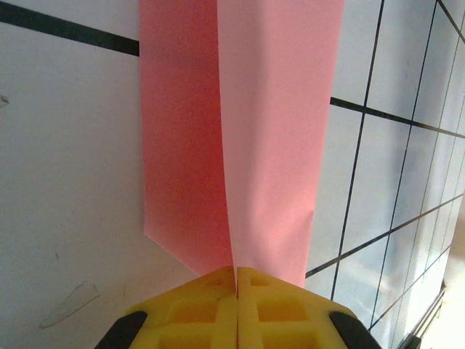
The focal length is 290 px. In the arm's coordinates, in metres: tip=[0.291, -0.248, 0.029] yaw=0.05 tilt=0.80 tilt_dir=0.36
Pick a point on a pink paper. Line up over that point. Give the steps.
Pink paper: pixel (186, 216)
Where the gripper would land: (205, 262)
Offset right in the picture ≈ -0.007 m
Offset up in the picture ≈ 0.019 m
Picture right, in the arm's axes = (cos(yaw), sin(yaw)) = (cos(0.05), sin(0.05)) = (0.999, 0.050)
Picture up, in the arm's axes = (-sin(yaw), cos(yaw)) = (-0.050, 0.999)
Move = offset right × picture right + offset up × picture up = -0.007 × (0.999, 0.050) + 0.019 × (-0.050, 0.999) = (-0.008, 0.019) m
New position = tip + move = (0.291, -0.248) + (-0.008, 0.019) = (0.283, -0.229) m
Length of the move = √((-0.008)² + 0.019²) = 0.021 m
Lined up before the move (within 0.02 m)? 0.021 ≥ 0.02, so no
